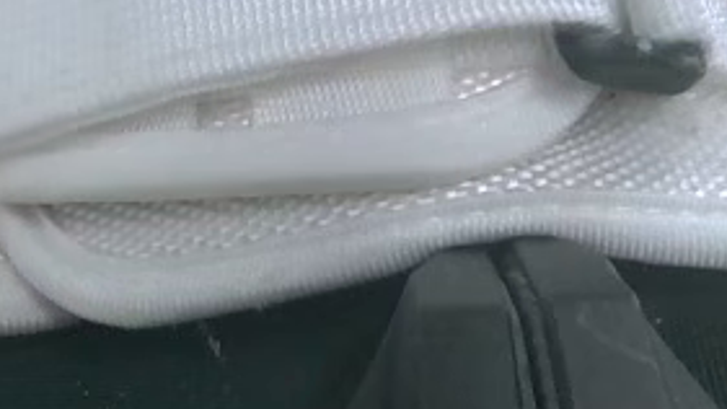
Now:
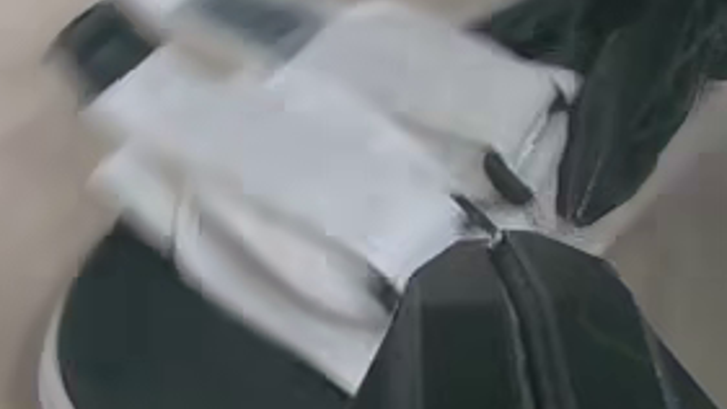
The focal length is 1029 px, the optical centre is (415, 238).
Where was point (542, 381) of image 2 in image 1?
on the gripper
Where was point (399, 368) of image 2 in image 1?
on the gripper
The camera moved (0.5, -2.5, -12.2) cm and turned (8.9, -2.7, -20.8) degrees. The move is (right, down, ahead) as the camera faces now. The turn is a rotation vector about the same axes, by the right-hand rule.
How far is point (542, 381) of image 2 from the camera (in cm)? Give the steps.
Match in image 1: it moves with the camera, so can't triangulate
Estimated depth ~ 6.8 cm
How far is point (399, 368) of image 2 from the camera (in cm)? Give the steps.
Match in image 1: it moves with the camera, so can't triangulate
Estimated depth ~ 7.2 cm
